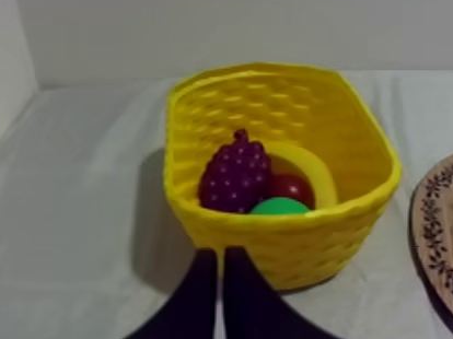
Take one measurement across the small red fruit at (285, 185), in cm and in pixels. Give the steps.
Real span ≈ 4.3 cm
Endpoints: (270, 181), (313, 194)
Span in the image = sqrt((313 - 270)^2 + (194 - 181)^2) = 45 px
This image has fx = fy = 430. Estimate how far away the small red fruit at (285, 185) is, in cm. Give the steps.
Distance = focal length * real span / span in the image = 430 * 4.3 / 45 = 41.1 cm
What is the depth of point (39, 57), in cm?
68.7
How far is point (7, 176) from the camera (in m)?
0.525
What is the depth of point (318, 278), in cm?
33.3
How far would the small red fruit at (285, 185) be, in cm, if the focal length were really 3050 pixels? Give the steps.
Distance = focal length * real span / span in the image = 3050 * 4.3 / 45 = 291.4 cm
